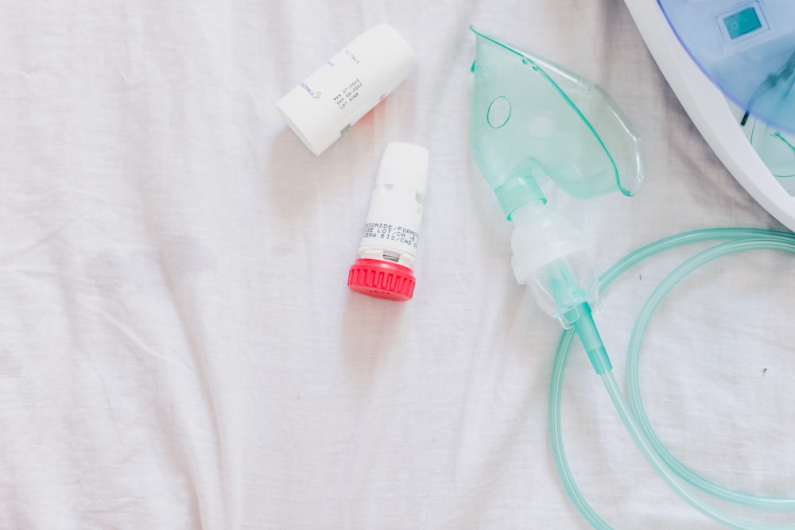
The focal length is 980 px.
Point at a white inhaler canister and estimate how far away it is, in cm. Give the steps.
Location: (392, 225)
Endpoints: (378, 296), (409, 144)
Size in the image = √((409 - 378)² + (296 - 144)²) = 155 px
Physical size ≈ 8.2 cm
Depth = focal length · physical size / size in the image = 980 · 8.2 / 155 = 51.8 cm
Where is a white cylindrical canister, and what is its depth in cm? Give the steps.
Location: (347, 87)
Endpoints: (295, 132), (403, 40)
Size in the image = √((403 - 295)² + (132 - 40)²) = 142 px
Physical size ≈ 7.6 cm
Depth = focal length · physical size / size in the image = 980 · 7.6 / 142 = 52.5 cm
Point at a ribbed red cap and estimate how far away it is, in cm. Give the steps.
Location: (381, 280)
Endpoints: (348, 272), (413, 286)
Size in the image = √((413 - 348)² + (286 - 272)²) = 66 px
Physical size ≈ 3.5 cm
Depth = focal length · physical size / size in the image = 980 · 3.5 / 66 = 52.0 cm
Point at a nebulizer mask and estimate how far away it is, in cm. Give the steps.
Location: (556, 150)
Endpoints: (525, 52), (599, 372)
Size in the image = √((599 - 525)² + (372 - 52)²) = 328 px
Physical size ≈ 17.5 cm
Depth = focal length · physical size / size in the image = 980 · 17.5 / 328 = 52.3 cm
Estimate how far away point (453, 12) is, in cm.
54.7
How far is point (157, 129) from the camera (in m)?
0.54
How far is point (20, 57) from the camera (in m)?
0.54
